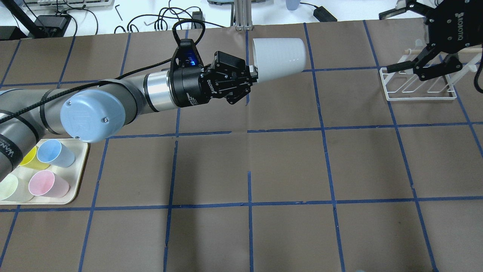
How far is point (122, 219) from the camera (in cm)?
78.8
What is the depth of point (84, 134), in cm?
38.9
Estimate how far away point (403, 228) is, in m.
0.739
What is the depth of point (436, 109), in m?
0.880
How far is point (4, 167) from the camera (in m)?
0.361
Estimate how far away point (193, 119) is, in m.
0.913
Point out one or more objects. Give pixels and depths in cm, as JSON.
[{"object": "cream plastic tray", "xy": [73, 174], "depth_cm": 85.2}, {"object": "black power adapter", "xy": [322, 14], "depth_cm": 115.5}, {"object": "blue plastic cup", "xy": [53, 152], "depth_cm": 85.0}, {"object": "blue cup on desk", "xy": [291, 5], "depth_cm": 117.9}, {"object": "aluminium frame post", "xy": [243, 14], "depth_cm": 99.7}, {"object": "cream plastic cup", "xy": [20, 192], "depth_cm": 77.8}]
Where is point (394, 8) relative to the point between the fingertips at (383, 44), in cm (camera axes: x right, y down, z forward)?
-0.4, -4.2, -4.0
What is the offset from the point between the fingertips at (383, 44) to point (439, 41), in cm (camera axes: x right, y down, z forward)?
6.5, 0.9, -3.8
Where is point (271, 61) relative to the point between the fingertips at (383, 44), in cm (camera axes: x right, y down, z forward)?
-19.1, 3.2, -1.5
